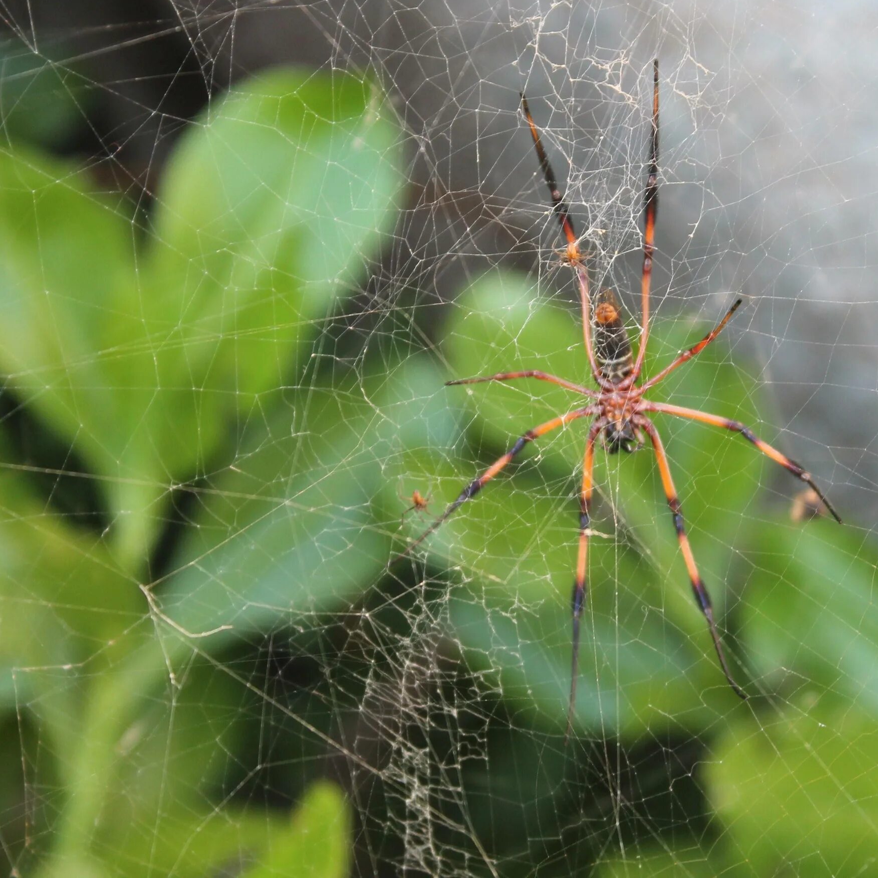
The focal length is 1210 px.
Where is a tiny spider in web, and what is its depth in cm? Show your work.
Location: (620, 396)
Endpoints: (570, 726), (651, 67)
Apparent size = √((651 − 570)² + (726 − 67)²) = 664 px
Real size ≈ 11.2 cm
Depth = focal length × real size ÷ apparent size = 1210 × 11.2 ÷ 664 = 20.4 cm
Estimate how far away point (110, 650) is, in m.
0.19
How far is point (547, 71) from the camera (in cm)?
21.3
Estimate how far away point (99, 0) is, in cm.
25.7
